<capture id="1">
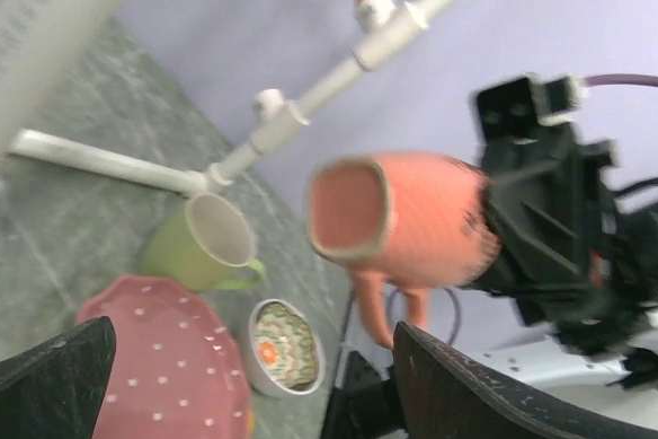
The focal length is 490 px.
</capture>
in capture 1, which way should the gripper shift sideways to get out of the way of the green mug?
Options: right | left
right
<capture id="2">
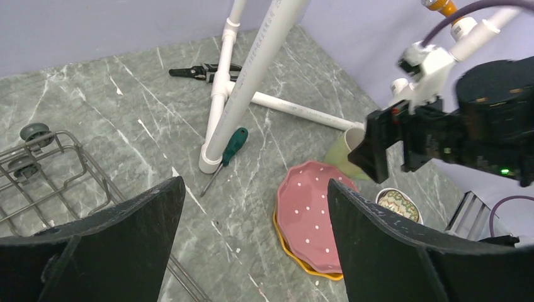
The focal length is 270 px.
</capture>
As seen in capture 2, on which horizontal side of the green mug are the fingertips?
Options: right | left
left
